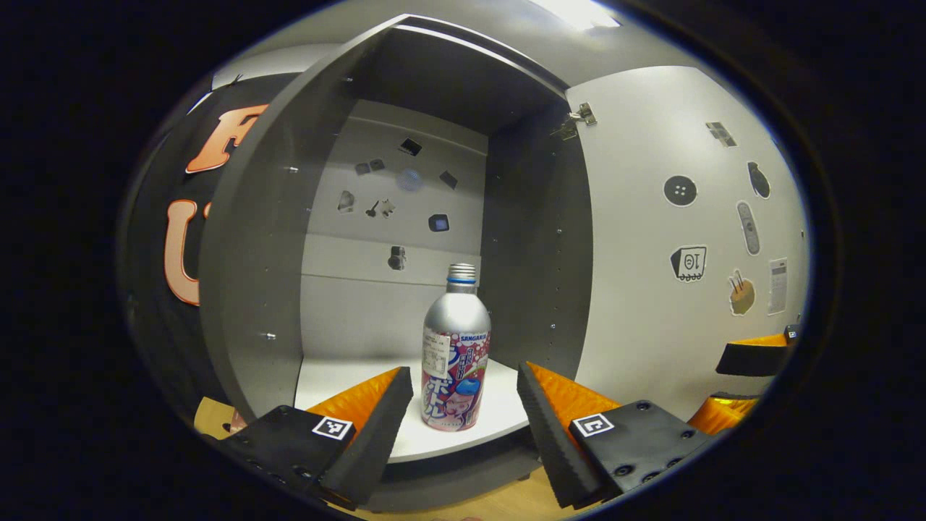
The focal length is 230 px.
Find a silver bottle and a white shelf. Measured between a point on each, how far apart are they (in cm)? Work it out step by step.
Silver bottle: at (456, 347), depth ≈ 18.9 cm
White shelf: at (341, 376), depth ≈ 28.4 cm
Difference across the image ≈ 21.5 cm
Depth difference = 28.4 - 18.9 = 9.5 cm
Straight-line distance = √(difference across the image² + depth difference²) = √(21.5² + 9.5²) = 23.5 cm
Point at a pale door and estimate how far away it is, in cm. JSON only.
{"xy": [651, 239], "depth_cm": 20.2}
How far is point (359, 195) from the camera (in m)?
0.390
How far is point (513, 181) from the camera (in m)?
0.443
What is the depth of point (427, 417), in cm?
19.4
